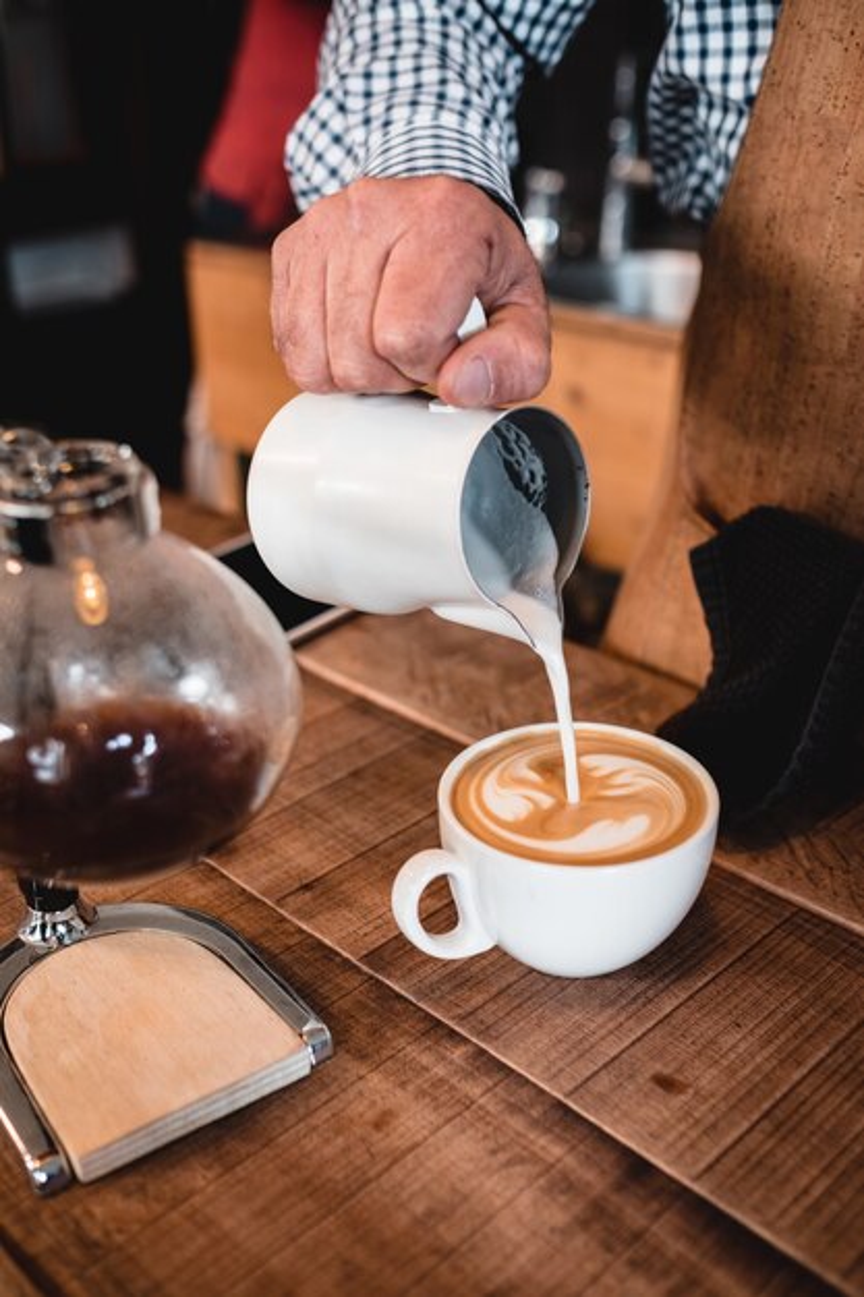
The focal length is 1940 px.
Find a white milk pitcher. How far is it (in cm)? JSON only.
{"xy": [421, 506], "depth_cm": 67.2}
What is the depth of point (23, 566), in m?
0.597
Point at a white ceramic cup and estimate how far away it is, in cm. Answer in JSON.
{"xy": [554, 894], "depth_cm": 65.0}
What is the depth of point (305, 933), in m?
0.714
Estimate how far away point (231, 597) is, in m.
0.624
